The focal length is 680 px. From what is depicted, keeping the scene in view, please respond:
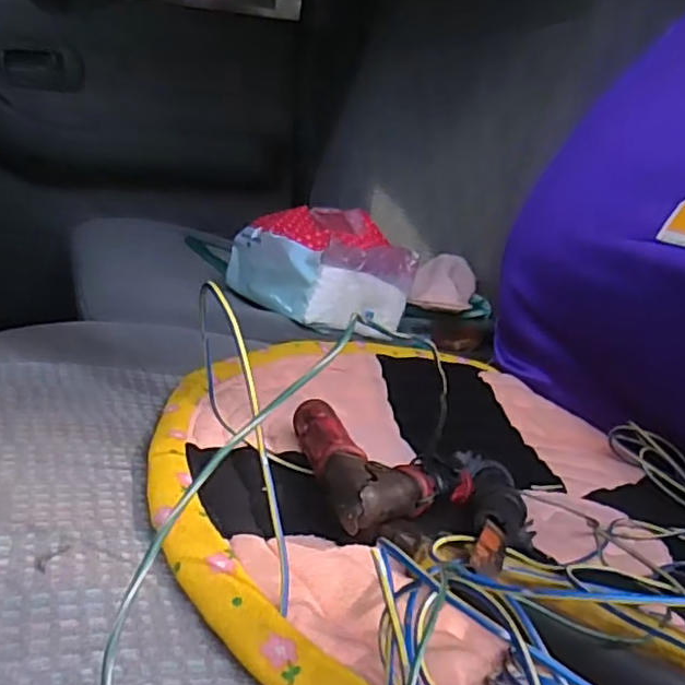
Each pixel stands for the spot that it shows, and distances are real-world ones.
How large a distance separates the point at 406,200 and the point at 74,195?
0.589m

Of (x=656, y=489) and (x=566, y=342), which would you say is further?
(x=566, y=342)

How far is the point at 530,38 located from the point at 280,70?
639 mm

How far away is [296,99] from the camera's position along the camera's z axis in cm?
132.4

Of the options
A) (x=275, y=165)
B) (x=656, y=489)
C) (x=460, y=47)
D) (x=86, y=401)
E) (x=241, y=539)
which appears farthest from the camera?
(x=275, y=165)

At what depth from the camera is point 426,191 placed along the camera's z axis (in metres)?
0.982

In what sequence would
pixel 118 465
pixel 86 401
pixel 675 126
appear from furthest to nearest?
pixel 675 126 → pixel 86 401 → pixel 118 465

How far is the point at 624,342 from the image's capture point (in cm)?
46.4

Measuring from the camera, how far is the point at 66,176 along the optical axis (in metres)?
1.165

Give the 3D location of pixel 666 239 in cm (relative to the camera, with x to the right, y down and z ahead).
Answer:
(21.5, -6.8, 45.0)

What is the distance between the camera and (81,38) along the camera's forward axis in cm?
114.7

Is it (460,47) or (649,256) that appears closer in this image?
(649,256)

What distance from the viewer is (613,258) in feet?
1.578

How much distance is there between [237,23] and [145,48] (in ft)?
0.599

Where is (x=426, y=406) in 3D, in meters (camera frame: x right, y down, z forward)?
(0.072, 0.055, 0.582)

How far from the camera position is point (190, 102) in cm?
127.2

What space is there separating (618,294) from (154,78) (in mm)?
1033

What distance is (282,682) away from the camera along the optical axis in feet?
0.609

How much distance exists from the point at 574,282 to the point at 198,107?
97.2 cm

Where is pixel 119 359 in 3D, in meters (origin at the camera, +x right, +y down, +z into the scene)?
(-0.141, 0.011, 0.429)

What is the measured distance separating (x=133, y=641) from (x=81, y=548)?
0.171 ft

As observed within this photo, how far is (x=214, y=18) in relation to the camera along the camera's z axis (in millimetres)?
1262

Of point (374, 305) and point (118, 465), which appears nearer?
point (118, 465)
